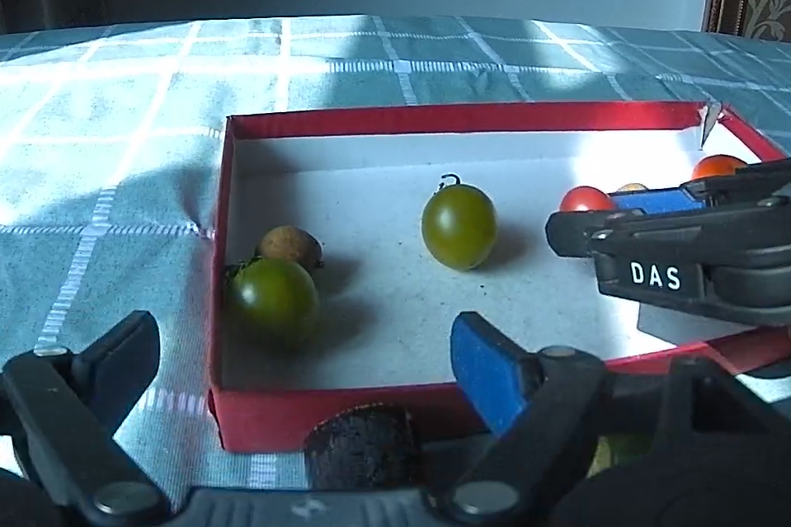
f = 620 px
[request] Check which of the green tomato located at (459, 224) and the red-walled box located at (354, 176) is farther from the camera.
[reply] the red-walled box
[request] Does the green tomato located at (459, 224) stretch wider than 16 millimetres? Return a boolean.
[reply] true
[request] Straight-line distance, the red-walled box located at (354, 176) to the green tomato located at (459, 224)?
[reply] 94 millimetres
